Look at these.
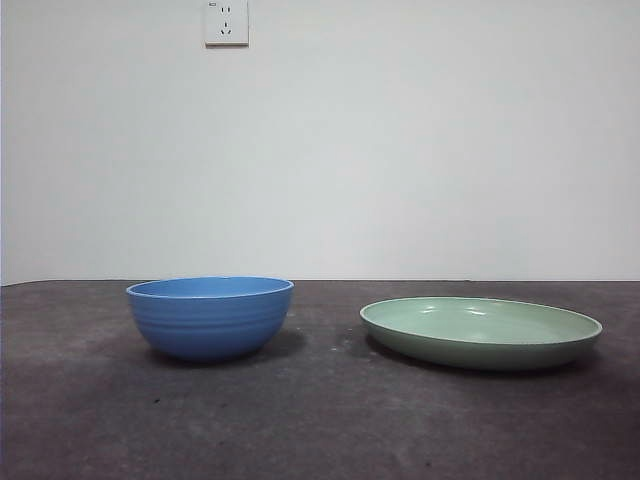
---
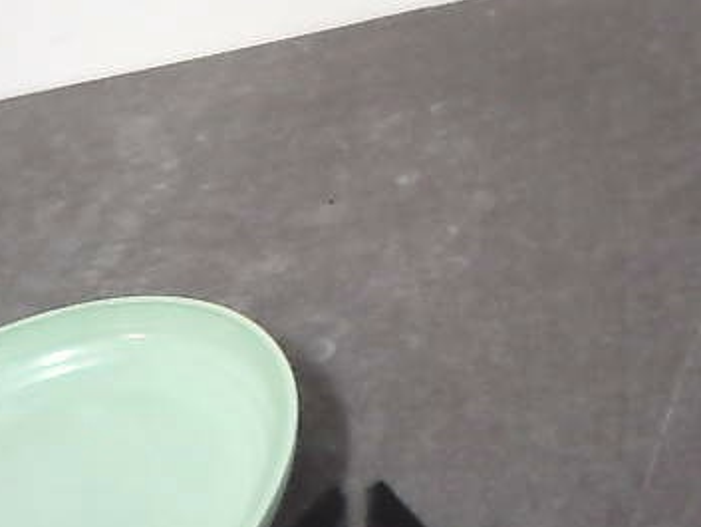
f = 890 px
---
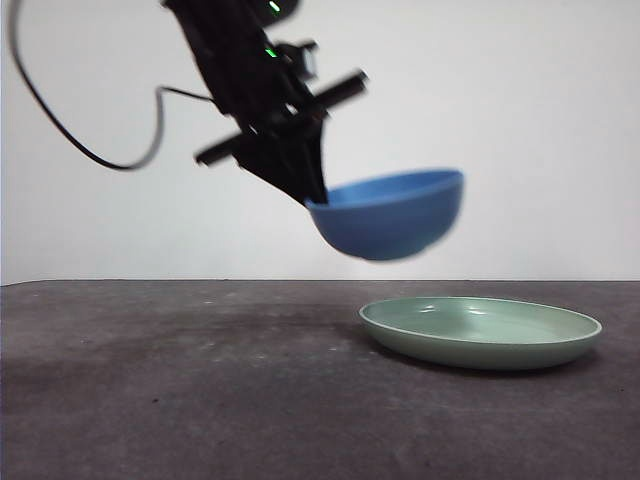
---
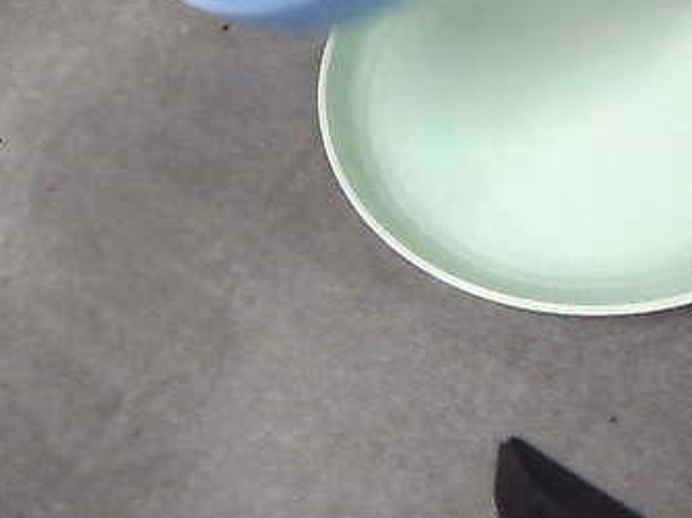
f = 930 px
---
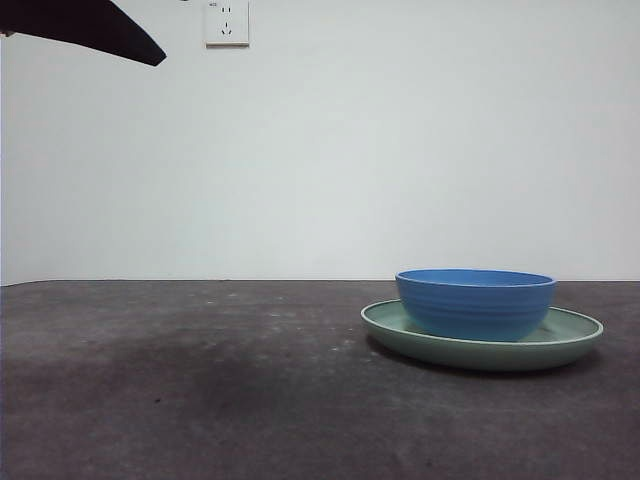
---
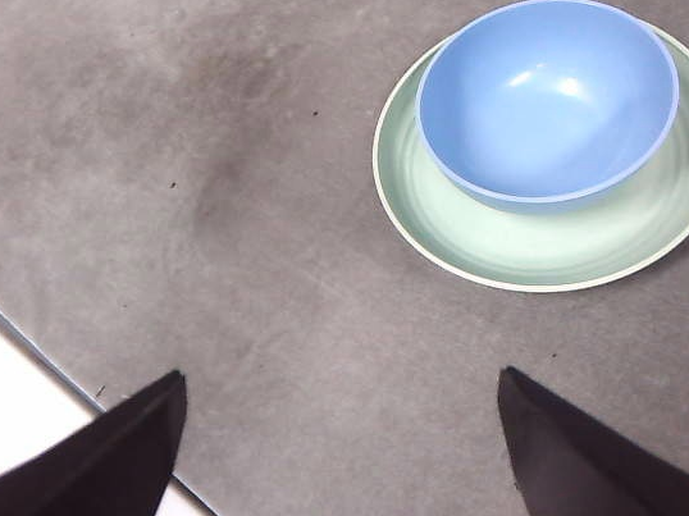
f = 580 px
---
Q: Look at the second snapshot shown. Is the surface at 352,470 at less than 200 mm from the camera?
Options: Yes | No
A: No
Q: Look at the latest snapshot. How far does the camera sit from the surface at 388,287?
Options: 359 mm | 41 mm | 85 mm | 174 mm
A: 359 mm
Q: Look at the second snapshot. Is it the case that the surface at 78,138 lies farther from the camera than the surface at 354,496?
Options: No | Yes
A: Yes
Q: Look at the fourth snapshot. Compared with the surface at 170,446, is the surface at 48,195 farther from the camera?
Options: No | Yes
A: Yes
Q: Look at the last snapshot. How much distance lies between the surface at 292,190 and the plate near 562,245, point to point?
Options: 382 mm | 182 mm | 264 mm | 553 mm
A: 182 mm
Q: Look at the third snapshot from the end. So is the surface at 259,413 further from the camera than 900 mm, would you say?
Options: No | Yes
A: No
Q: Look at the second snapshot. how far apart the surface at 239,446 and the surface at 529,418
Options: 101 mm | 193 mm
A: 101 mm
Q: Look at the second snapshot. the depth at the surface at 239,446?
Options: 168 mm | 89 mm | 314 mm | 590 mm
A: 314 mm
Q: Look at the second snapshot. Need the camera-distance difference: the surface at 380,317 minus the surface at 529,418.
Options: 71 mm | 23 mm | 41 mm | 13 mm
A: 71 mm
